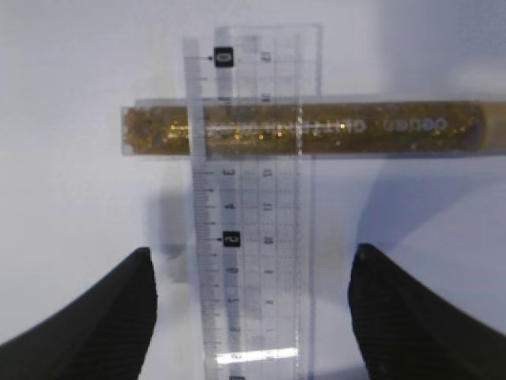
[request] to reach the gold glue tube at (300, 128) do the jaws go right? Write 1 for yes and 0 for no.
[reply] 1
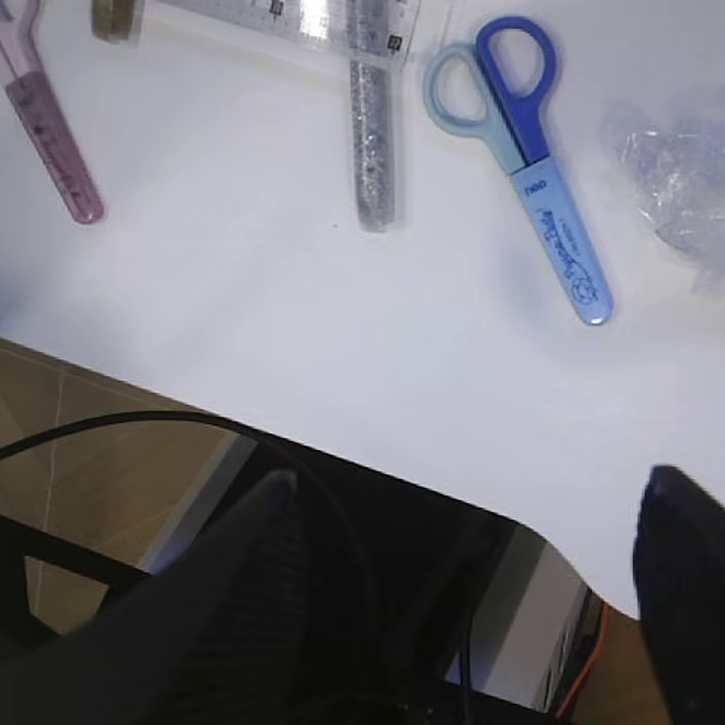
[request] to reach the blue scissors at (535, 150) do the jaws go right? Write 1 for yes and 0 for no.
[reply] 1
